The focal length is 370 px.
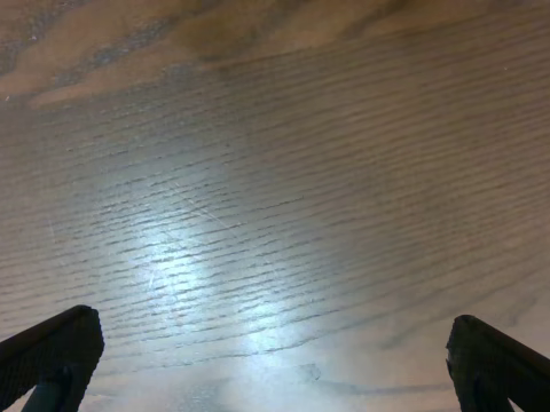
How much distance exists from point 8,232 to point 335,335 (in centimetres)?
18.9

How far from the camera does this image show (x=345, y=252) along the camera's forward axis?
20.2cm

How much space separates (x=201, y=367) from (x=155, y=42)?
0.607 ft

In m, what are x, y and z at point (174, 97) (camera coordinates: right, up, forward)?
(-0.045, 0.049, 0.168)

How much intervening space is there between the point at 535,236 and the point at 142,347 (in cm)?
23.3

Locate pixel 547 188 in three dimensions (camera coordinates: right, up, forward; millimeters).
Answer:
(142, 9, 193)

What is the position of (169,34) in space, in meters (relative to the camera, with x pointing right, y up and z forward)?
(-0.045, 0.073, 0.158)

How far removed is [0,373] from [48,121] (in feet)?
0.449

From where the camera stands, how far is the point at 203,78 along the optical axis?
16.5 cm

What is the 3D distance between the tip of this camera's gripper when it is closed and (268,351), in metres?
0.143

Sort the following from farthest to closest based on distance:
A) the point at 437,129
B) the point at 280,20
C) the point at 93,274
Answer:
1. the point at 93,274
2. the point at 437,129
3. the point at 280,20

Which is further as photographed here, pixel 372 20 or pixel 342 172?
pixel 342 172

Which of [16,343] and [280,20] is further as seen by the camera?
[280,20]

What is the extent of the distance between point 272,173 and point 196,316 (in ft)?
0.316

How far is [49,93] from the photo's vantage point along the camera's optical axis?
165 millimetres

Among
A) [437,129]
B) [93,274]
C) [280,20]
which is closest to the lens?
[280,20]

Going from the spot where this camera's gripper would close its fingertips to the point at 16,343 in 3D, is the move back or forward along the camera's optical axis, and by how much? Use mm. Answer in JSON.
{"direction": "back", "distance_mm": 22}

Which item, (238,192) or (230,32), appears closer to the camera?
(230,32)

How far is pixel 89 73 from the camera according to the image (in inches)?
6.39

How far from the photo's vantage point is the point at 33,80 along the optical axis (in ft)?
0.532

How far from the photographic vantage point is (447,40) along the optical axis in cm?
16.4

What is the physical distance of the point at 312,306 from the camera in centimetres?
21.5

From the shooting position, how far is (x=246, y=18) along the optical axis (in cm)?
15.7

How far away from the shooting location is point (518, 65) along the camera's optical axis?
0.555 feet

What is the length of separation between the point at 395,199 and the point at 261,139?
7.6cm

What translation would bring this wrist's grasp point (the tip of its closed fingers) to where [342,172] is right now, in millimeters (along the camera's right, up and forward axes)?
(34, 51, 90)

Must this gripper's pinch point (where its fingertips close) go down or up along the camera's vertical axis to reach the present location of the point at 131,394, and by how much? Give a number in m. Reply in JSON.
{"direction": "down", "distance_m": 0.086}
